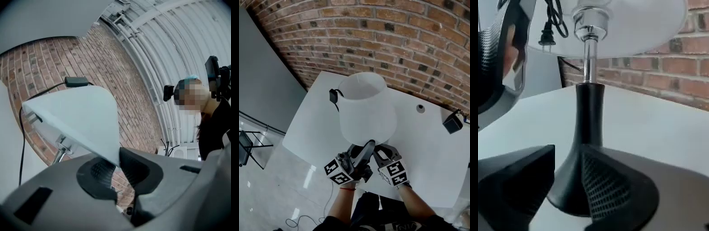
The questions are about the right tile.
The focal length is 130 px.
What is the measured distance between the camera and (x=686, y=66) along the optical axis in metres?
0.34

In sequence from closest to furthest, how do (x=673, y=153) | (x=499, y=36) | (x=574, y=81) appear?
1. (x=499, y=36)
2. (x=673, y=153)
3. (x=574, y=81)

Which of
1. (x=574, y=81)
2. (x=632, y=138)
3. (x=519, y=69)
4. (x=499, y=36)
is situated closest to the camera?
(x=499, y=36)

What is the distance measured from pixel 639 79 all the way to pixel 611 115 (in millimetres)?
209

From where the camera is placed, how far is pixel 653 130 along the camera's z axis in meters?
0.30

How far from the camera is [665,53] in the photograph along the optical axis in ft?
1.20

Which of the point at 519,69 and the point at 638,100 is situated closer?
the point at 519,69

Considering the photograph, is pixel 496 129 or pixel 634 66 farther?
pixel 634 66

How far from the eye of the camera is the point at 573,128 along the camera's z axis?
0.34 meters

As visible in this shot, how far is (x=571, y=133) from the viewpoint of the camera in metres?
0.32

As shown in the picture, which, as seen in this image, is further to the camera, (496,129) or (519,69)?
(496,129)

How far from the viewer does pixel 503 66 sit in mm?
75

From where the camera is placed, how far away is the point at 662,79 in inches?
16.25

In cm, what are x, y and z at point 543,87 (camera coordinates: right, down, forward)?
(-35.8, -19.7, 87.5)

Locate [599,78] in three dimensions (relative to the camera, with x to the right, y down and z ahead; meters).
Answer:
(0.036, -0.194, 0.677)

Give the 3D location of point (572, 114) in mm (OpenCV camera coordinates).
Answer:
(-63, -2, 403)

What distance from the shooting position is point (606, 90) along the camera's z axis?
57.4cm

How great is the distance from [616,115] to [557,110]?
0.20 meters

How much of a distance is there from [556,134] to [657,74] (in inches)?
14.65

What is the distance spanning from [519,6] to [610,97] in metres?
0.45

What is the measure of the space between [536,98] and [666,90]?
1.712 feet

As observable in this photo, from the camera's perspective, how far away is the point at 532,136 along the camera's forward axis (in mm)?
313

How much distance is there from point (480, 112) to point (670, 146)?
0.975 feet
